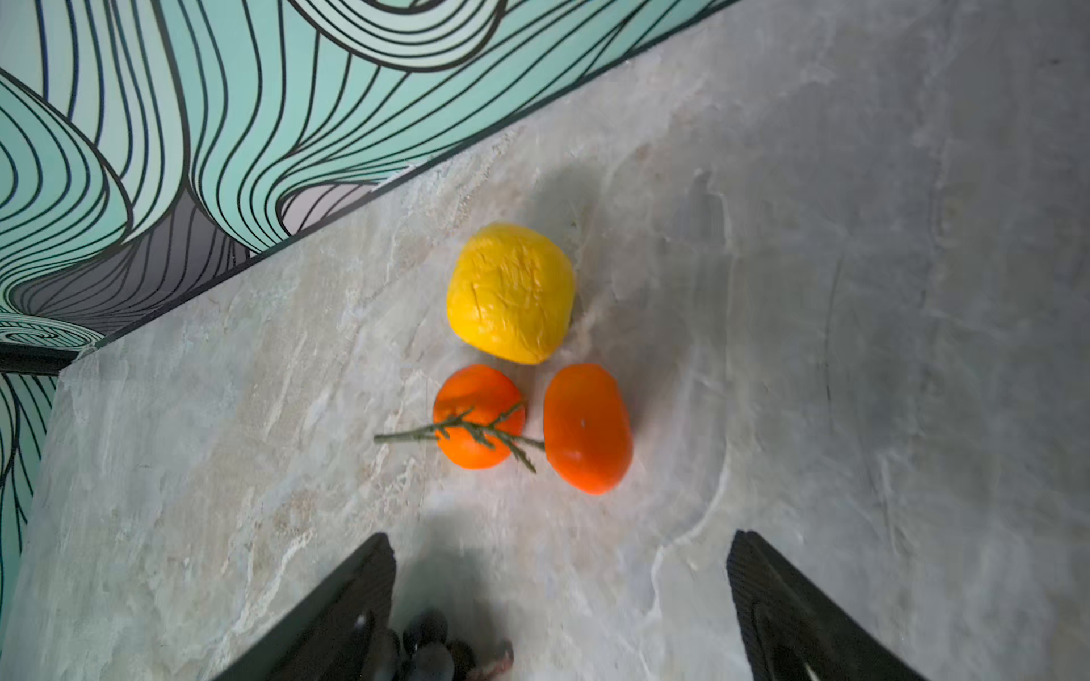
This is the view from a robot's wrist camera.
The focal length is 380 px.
The distance between the lens and the lemon is 5.6 inches.
The breadth of the lemon is about 1.9 inches.
